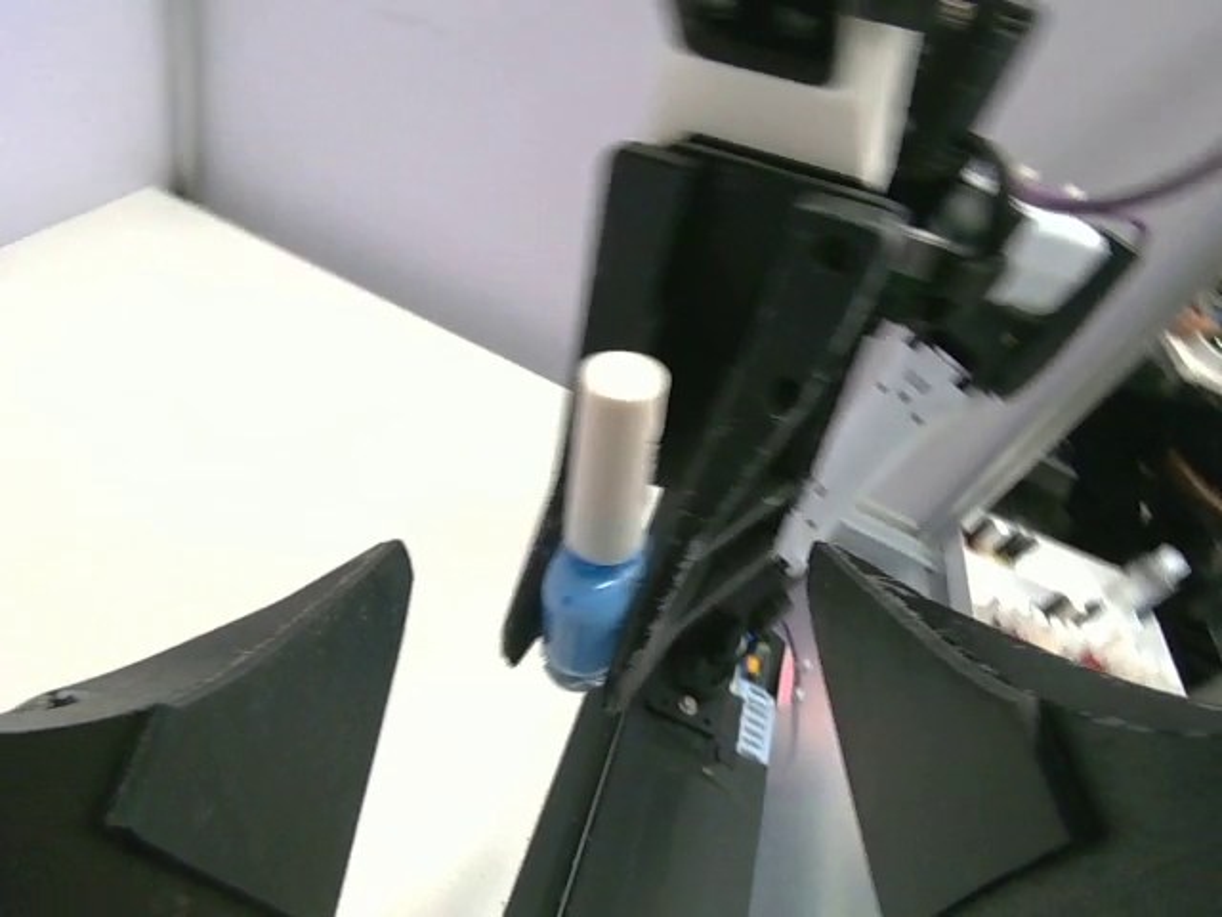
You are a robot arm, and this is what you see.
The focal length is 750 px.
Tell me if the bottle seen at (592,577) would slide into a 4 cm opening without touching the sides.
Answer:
Yes
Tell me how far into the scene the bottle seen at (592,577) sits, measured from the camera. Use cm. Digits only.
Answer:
16
